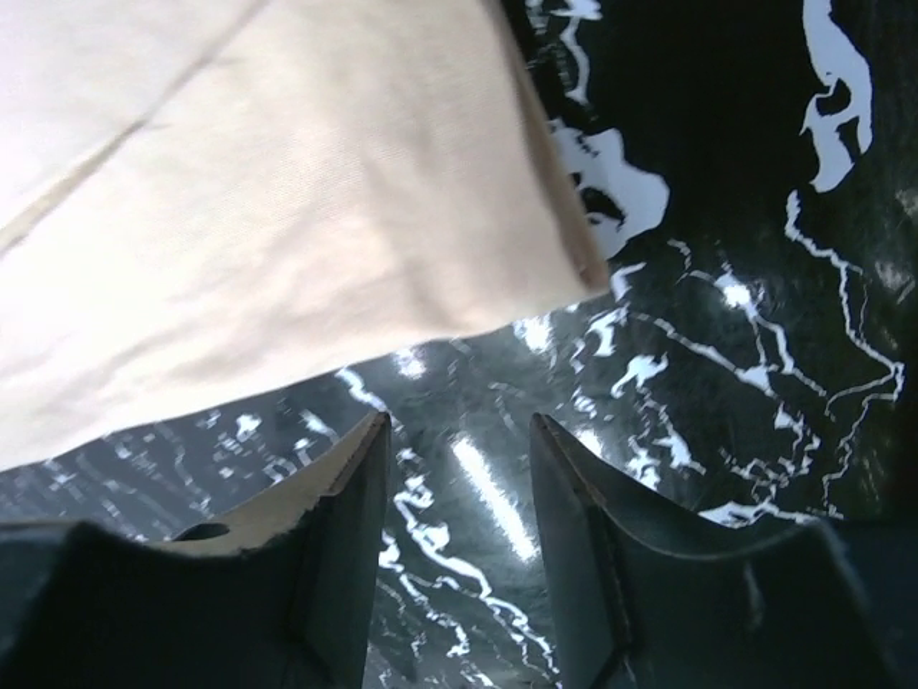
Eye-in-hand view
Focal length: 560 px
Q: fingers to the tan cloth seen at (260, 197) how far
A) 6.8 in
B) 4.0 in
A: B) 4.0 in
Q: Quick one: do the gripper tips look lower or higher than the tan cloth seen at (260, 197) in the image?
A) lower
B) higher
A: A) lower
